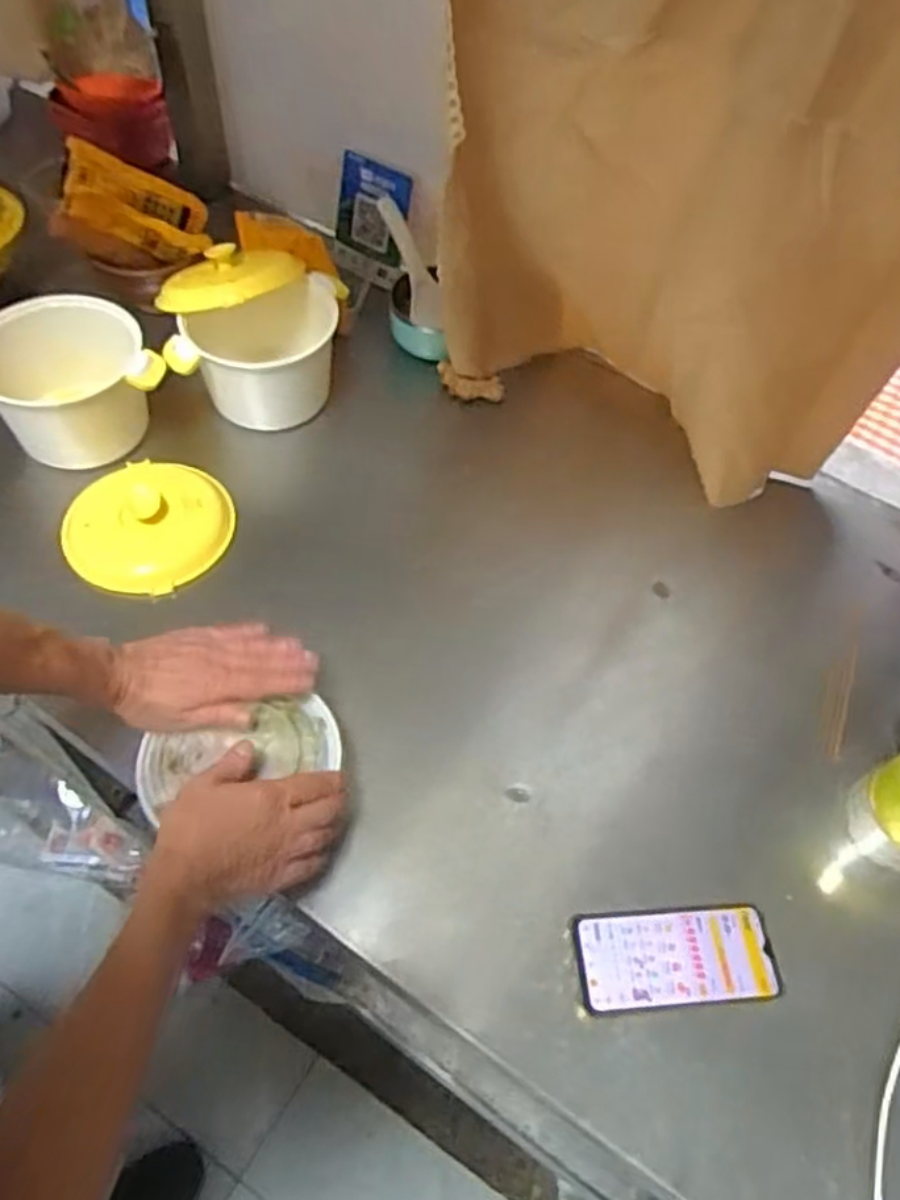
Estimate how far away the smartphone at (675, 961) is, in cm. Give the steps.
Edge pixels: (577, 969), (773, 952)
Actual size across the line of sight ≈ 16.0 cm
Size in the image = √((773 − 577)² + (969 − 952)²) = 197 px
Focal length ≈ 840 px
Depth = focal length × actual size ÷ size in the image = 840 × 16.0 ÷ 197 = 68.2 cm
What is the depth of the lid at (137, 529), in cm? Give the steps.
Edge pixels: (60, 529), (236, 529)
Actual size across the line of sight ≈ 18.6 cm
Size in the image = 236 − 60 = 176 px
Depth = focal length × actual size ÷ size in the image = 840 × 18.6 ÷ 176 = 88.8 cm
